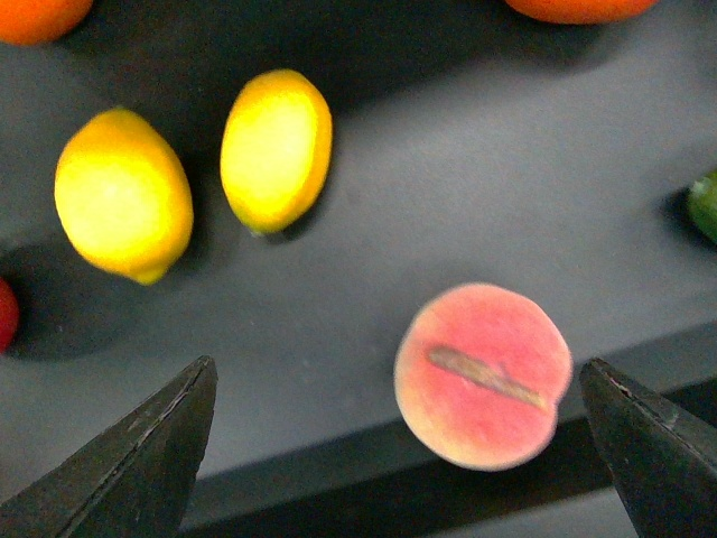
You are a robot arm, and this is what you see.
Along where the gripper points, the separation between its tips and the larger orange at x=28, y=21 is twenty-one centimetres.
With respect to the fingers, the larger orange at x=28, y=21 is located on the left.
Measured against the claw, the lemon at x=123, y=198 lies left.
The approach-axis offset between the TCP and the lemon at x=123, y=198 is fourteen centimetres.
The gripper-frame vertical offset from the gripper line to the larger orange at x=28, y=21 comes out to seven centimetres up.
